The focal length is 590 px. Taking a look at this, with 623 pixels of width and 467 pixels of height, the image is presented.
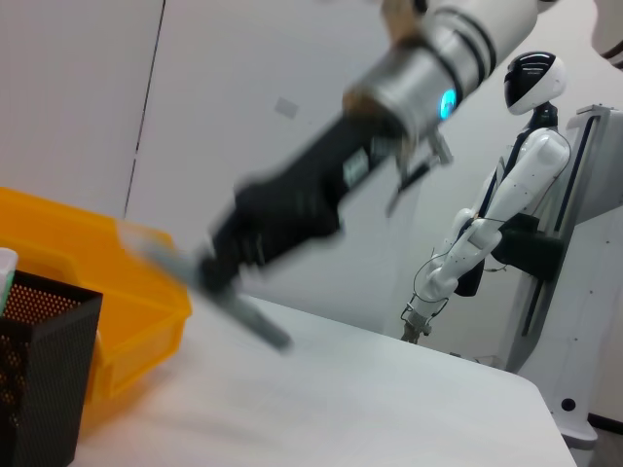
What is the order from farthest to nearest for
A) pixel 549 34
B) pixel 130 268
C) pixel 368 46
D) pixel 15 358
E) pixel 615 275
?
pixel 549 34 > pixel 615 275 > pixel 368 46 > pixel 130 268 > pixel 15 358

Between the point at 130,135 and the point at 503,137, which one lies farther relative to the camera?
the point at 503,137

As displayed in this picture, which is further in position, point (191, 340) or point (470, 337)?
point (470, 337)

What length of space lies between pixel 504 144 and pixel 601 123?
594 mm

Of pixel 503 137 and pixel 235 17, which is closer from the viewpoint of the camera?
pixel 235 17

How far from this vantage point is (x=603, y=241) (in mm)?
1803

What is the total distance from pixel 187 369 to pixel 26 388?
248 mm

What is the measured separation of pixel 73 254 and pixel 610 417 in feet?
8.97

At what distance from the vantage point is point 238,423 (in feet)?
1.53

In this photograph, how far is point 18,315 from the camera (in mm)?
366

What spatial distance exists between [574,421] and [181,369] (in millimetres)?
1735

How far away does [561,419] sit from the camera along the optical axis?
6.257 ft

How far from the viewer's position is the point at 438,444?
509 millimetres

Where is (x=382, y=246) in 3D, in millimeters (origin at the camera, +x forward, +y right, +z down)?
(795, 103, 14)

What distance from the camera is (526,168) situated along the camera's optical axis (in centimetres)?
174.6

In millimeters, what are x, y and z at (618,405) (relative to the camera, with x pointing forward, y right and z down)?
(2632, 1378, 745)

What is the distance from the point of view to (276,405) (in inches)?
20.07

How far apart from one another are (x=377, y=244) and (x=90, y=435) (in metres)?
0.48

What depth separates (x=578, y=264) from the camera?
182.9 cm

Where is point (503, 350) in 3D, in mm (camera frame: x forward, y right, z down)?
(2036, 676, 391)

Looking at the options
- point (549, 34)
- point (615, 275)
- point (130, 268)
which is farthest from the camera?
point (549, 34)

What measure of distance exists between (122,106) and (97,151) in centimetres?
6.8

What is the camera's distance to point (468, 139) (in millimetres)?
2441
